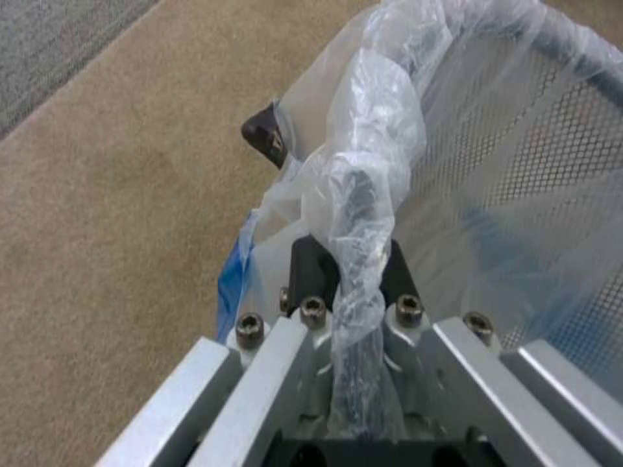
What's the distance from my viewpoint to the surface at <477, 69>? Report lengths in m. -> I'd say 0.160 metres.
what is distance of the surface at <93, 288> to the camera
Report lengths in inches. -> Its depth is about 13.7 inches.
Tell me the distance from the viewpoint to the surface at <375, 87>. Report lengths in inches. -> Its depth is about 4.3 inches.
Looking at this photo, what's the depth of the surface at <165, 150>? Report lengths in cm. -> Around 43.0 centimetres.
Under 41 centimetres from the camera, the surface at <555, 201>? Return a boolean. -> true
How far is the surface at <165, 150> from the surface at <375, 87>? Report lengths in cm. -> I'd say 39.5 centimetres.
